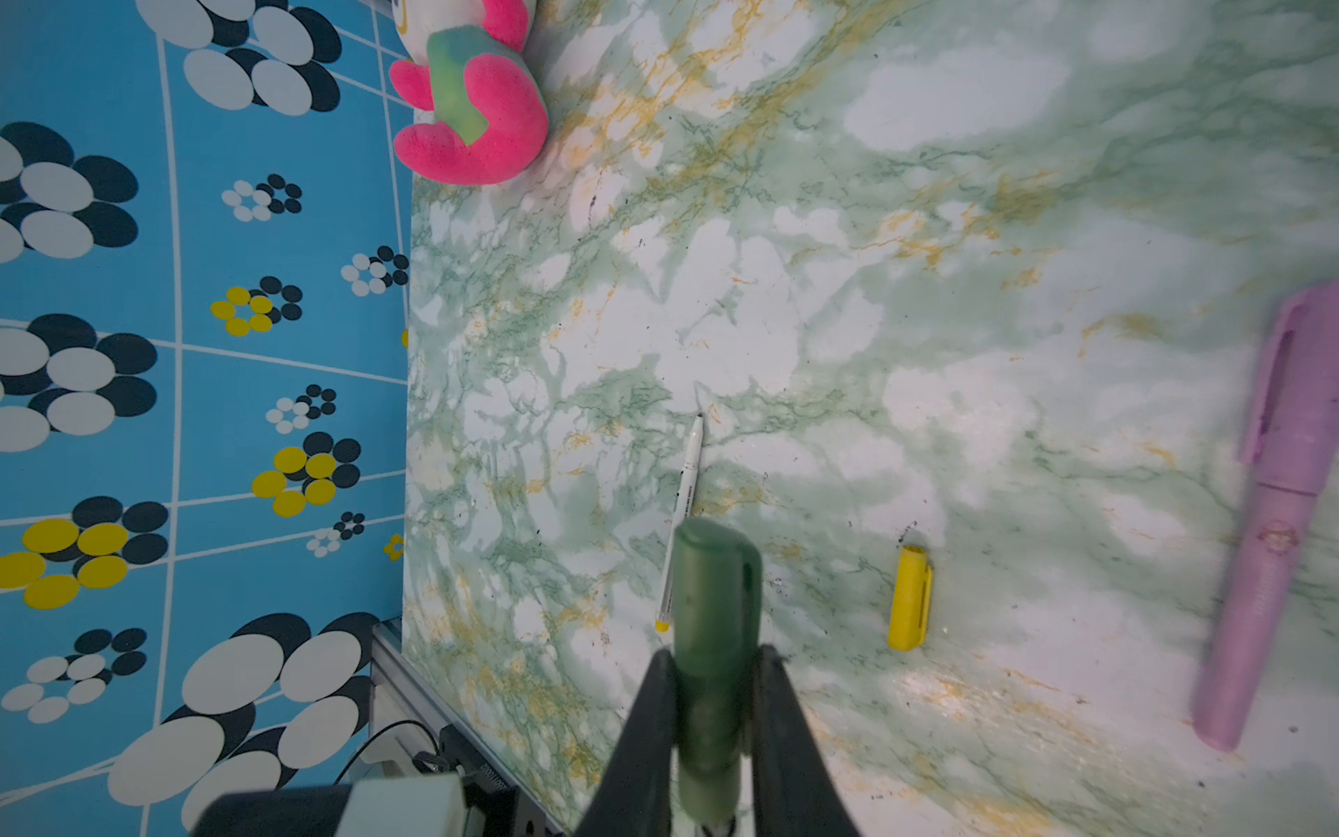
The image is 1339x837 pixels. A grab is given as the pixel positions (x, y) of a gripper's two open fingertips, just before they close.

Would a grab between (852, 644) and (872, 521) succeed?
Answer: No

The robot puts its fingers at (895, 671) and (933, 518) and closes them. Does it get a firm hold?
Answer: Yes

